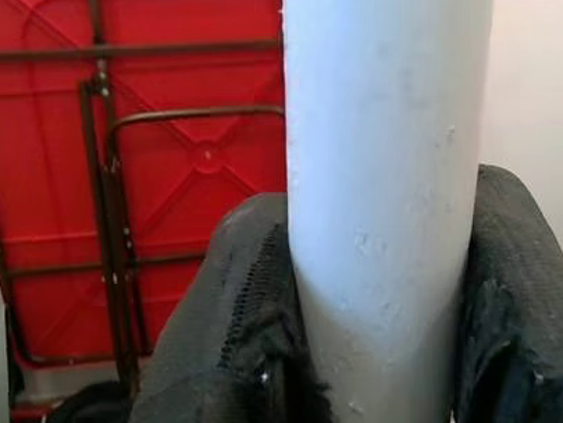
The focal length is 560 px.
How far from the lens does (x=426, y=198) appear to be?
61 mm

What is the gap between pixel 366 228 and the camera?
62 millimetres

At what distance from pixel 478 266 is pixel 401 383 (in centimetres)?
1.7

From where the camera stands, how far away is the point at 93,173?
3.280 ft

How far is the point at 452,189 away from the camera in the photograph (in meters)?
0.06

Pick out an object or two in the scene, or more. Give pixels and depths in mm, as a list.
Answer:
- broom handle (389, 138): 59 mm

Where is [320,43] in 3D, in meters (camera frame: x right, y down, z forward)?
(0.004, -0.018, 0.059)

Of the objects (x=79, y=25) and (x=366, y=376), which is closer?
(x=366, y=376)

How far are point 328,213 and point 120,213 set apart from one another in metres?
1.02

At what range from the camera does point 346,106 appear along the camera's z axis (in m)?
0.06

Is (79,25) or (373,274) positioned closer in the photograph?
(373,274)

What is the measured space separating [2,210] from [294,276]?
1.10 m

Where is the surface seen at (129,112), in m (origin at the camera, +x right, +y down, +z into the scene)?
(-0.269, -0.178, 1.005)

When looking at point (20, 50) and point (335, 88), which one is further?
point (20, 50)

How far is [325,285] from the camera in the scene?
6.6 cm

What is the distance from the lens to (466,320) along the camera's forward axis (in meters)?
0.07

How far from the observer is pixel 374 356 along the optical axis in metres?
0.07
